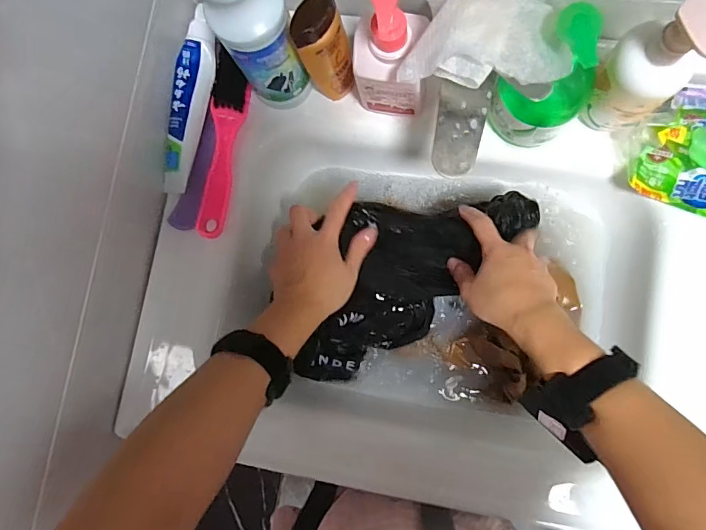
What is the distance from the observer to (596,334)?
0.48 m

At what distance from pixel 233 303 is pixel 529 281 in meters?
0.32

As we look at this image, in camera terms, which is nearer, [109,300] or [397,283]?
[109,300]

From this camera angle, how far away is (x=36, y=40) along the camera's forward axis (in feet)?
1.08

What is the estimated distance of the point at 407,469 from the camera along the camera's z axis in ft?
1.59

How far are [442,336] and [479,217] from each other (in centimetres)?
15.5

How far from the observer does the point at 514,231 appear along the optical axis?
418mm

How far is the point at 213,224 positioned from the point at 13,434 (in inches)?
9.55

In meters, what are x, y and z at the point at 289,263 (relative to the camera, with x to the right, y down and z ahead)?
(-0.059, -0.001, 0.431)

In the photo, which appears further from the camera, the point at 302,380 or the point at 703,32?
the point at 302,380

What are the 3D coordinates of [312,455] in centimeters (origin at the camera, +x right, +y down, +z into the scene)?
(-4.1, 20.1, 47.6)

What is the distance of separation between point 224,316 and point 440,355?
246 millimetres

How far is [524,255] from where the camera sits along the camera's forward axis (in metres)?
0.38

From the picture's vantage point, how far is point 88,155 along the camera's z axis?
395 millimetres

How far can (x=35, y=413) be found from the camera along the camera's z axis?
0.39m

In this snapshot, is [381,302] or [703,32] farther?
[381,302]

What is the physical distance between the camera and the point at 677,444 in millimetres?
259

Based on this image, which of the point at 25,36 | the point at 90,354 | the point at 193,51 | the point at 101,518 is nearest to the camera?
the point at 101,518

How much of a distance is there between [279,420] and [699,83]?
0.56 meters

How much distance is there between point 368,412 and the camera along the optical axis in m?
0.50

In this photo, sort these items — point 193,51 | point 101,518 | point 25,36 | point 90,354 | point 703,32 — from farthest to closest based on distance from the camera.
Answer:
point 193,51, point 90,354, point 25,36, point 703,32, point 101,518

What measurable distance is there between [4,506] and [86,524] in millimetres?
194

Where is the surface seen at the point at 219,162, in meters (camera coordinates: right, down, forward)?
(-0.142, -0.110, 0.488)
